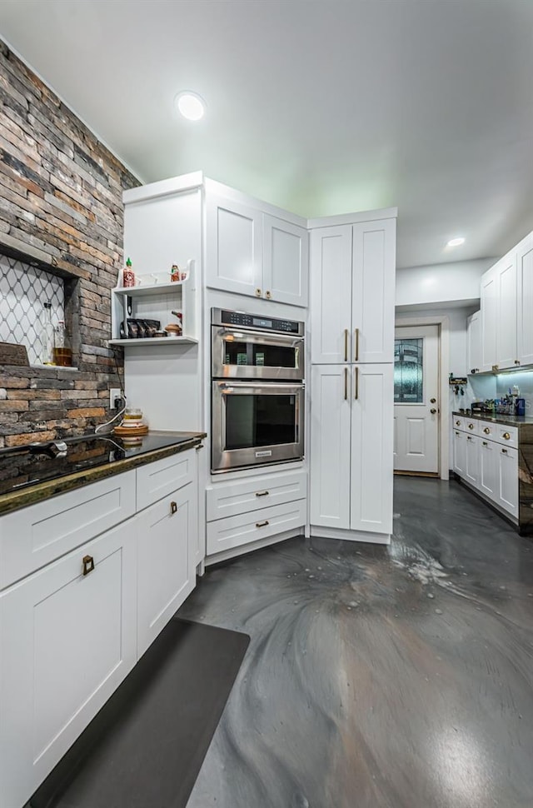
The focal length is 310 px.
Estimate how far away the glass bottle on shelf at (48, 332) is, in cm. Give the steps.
Edge pixels: (47, 300), (47, 365)
Real span ~ 35.4 cm
Apparent span = 365 - 300 = 65 px
Distance from the camera = focal length * real span / apparent span = 310 * 35.4 / 65 = 168.8 cm
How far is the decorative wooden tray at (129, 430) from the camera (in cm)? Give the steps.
Edge pixels: (114, 432), (149, 430)
Real span ~ 20.2 cm
Apparent span = sqrt((149 - 114)**2 + (432 - 430)**2) = 35 px
Distance from the camera = focal length * real span / apparent span = 310 * 20.2 / 35 = 178.9 cm
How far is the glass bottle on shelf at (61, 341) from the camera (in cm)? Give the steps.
Edge pixels: (62, 319), (62, 367)
Real span ~ 27.1 cm
Apparent span = 367 - 319 = 48 px
Distance from the camera = focal length * real span / apparent span = 310 * 27.1 / 48 = 175.0 cm
